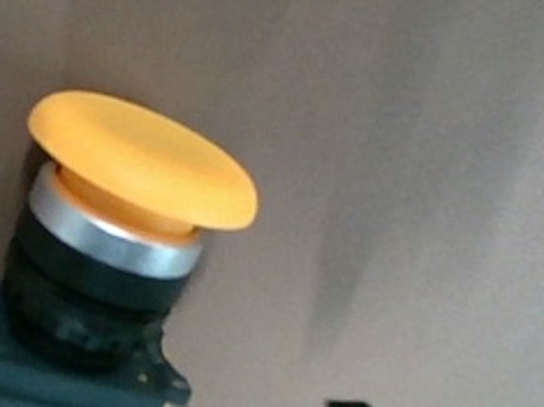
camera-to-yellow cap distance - 13 centimetres
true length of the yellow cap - 4 centimetres
